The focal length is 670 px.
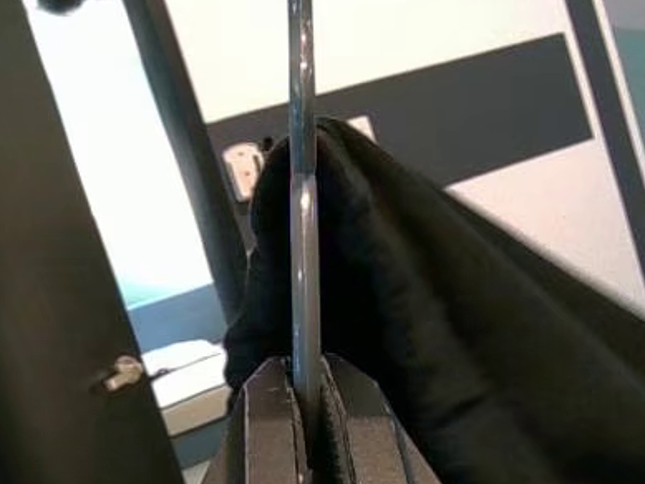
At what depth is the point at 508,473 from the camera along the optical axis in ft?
0.346

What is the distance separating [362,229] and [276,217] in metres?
0.016

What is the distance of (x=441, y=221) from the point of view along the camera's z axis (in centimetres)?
12.0

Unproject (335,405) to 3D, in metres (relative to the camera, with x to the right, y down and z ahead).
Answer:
(0.002, 0.020, 0.084)

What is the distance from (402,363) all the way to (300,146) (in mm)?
39

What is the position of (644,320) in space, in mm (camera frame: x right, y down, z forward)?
(62, 16, 138)

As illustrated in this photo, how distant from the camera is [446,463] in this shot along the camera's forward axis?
0.342 feet

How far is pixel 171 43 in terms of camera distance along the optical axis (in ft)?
3.264

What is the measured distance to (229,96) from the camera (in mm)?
1078

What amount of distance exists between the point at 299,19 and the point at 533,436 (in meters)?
0.075

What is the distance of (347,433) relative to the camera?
0.079 m

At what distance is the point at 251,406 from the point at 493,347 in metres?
0.049

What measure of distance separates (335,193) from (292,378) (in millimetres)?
36

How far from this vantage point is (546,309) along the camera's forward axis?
0.117 metres

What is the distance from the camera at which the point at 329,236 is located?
4.59 inches

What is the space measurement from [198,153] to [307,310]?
0.940 metres

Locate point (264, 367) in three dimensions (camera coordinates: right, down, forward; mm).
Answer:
(-8, 17, 92)

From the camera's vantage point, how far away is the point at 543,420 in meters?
0.112
